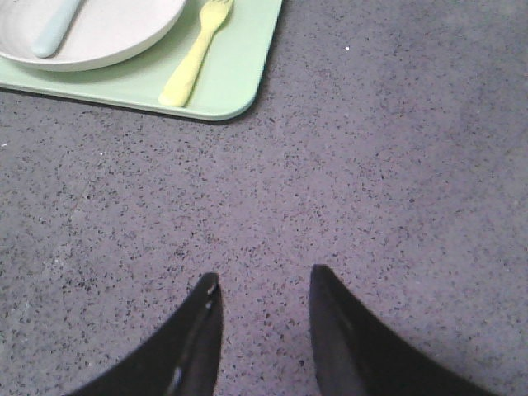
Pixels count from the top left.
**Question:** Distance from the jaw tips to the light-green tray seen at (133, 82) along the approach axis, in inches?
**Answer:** 10.3 in

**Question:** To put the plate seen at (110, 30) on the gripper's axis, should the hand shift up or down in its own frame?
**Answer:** up

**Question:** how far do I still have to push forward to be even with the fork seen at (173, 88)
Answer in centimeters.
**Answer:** 25.2 cm

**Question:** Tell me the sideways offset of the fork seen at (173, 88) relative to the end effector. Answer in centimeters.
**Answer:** left 7.9 cm

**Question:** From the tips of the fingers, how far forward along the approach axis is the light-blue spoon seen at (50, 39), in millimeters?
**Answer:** 289 mm

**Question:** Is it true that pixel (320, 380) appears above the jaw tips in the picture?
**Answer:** no

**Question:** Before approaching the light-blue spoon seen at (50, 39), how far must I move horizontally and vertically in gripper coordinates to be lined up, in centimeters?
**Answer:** left 19.3 cm, up 6.7 cm

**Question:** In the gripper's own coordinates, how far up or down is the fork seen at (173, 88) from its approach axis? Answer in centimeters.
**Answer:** up 2.9 cm

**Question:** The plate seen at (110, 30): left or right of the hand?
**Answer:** left

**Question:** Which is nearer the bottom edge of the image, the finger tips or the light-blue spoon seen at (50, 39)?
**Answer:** the finger tips

